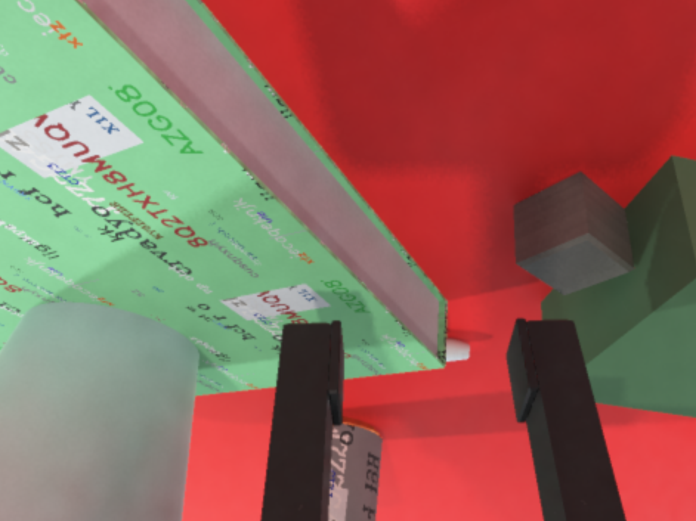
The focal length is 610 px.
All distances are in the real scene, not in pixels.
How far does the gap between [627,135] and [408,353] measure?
0.280 feet

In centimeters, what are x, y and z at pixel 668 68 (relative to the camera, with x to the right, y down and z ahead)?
(6.1, -3.6, 11.0)

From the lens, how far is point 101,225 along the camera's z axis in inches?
5.35

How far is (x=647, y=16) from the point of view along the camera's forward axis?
10.2 centimetres

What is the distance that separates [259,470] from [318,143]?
0.347 m

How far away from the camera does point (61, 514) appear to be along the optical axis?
5.46 inches

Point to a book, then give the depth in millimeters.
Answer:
(132, 173), 119 millimeters

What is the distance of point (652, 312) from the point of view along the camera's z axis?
127 mm

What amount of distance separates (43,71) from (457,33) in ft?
0.230

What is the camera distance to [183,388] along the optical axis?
177mm

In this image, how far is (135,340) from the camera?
0.169 metres

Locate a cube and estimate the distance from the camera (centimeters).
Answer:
[572, 235], 12.9 centimeters

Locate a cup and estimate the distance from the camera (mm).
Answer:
(62,471), 144 mm

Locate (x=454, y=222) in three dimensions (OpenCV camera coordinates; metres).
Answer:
(0.028, -0.010, 0.159)

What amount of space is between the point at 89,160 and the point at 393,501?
43.2 cm

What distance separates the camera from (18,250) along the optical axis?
150 mm

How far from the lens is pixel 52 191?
12.7cm
